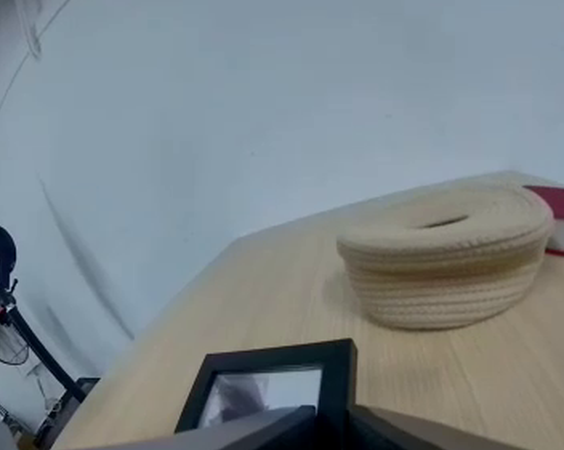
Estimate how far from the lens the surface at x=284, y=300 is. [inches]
14 in
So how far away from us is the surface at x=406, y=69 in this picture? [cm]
65 cm
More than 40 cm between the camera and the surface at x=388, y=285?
Nope
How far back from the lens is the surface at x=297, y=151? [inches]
32 in
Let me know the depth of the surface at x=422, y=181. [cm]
72 cm
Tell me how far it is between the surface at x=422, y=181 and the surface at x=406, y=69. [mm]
353 mm
